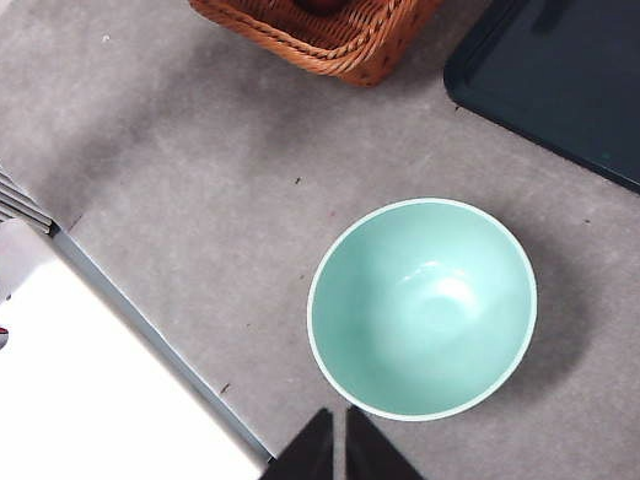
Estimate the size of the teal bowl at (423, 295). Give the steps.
Real size ~ 11.3 cm
Edge pixels: (307, 309), (536, 309)
Size in pixels = 536 - 307 = 229 px
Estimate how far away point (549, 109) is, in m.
0.348
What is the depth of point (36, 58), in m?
0.584
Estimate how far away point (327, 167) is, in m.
0.401
